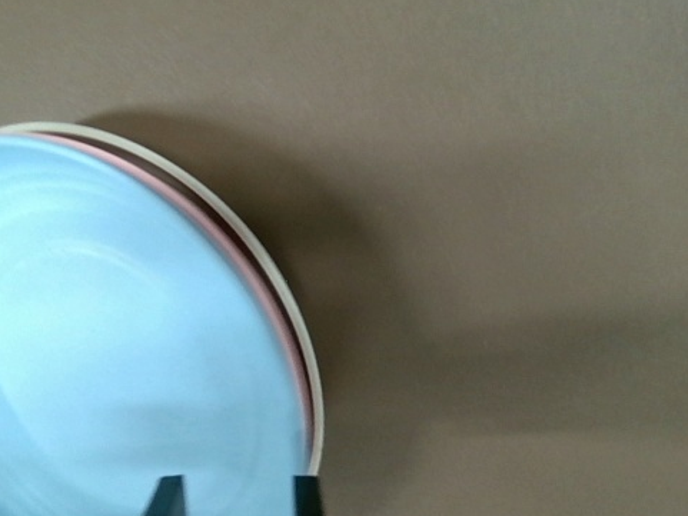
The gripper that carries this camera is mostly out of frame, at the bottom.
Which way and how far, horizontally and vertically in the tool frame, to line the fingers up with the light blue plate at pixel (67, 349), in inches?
left: 2.8; up: 1.4

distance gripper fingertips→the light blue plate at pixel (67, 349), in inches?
3.9

